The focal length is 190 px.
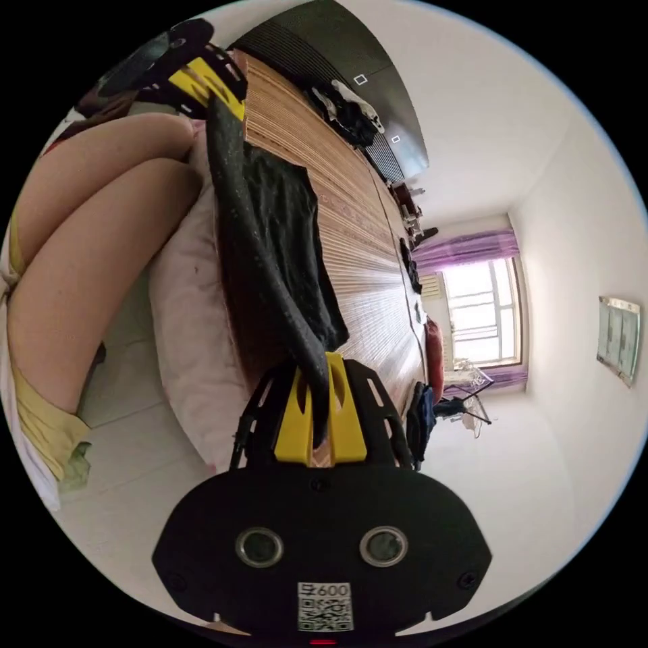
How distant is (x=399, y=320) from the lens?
3.164ft

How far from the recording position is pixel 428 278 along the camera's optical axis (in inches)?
160.89

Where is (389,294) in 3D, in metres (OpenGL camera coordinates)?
(0.326, 0.167, -0.852)

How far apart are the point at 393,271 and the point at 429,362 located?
0.991m

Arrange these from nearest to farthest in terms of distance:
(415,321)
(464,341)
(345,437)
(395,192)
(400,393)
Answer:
1. (345,437)
2. (400,393)
3. (415,321)
4. (395,192)
5. (464,341)

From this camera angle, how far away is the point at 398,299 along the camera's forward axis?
99.9 cm

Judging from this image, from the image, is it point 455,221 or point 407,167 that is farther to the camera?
point 455,221

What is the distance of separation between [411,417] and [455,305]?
4.637 metres

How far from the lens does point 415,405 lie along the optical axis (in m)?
0.759

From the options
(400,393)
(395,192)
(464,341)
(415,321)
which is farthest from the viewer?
(464,341)

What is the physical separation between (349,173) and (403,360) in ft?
3.152

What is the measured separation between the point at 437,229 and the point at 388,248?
4109 millimetres

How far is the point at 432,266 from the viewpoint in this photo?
3.883 meters

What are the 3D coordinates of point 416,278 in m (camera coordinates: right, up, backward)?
(0.968, 0.519, -1.731)

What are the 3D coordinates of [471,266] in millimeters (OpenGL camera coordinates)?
(3674, 1530, -3595)

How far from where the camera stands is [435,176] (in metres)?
1.794

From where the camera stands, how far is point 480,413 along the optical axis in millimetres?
2496

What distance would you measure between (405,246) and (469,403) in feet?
10.570

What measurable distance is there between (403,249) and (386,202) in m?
0.428

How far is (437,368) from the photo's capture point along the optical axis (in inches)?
59.62

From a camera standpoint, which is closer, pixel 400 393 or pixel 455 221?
pixel 400 393

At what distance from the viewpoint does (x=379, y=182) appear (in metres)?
1.341

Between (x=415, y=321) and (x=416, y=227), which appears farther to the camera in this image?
(x=416, y=227)
